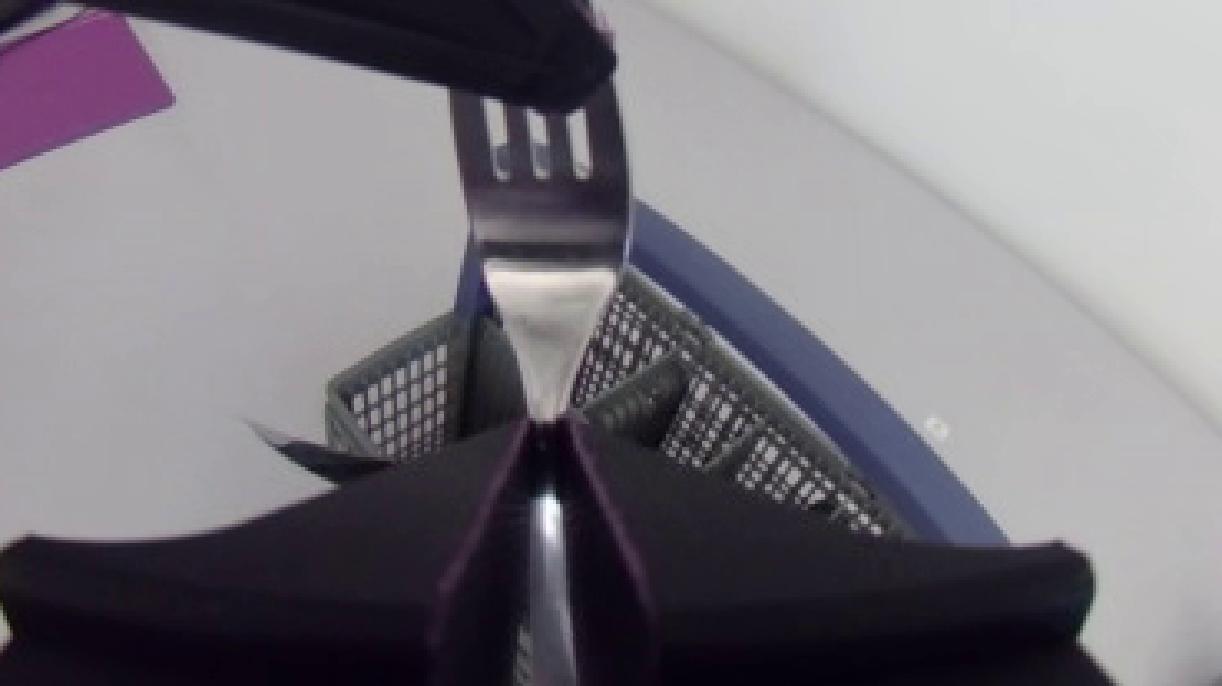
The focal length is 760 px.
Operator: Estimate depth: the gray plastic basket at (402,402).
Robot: 0.319 m
